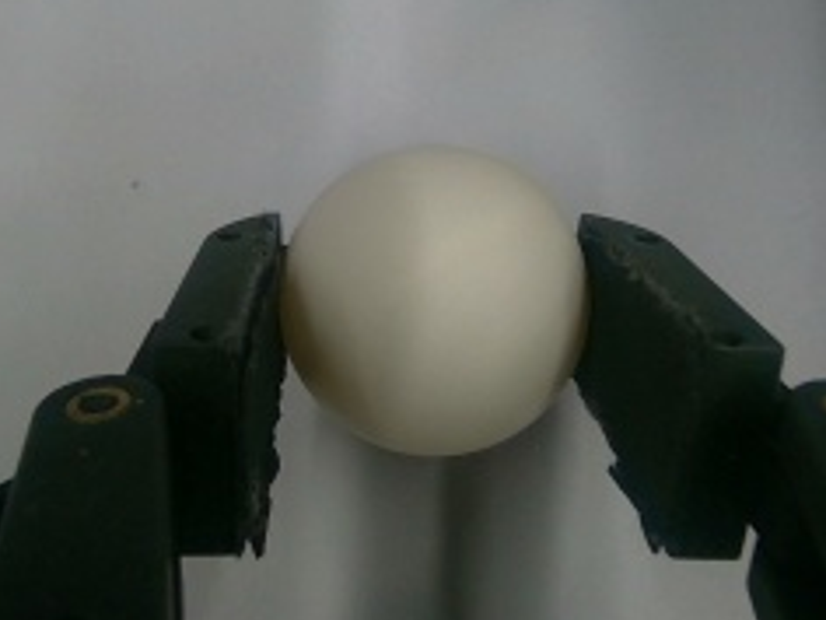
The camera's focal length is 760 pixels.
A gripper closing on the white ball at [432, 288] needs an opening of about 0.034 m.
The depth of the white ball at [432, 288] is 0.074 m.
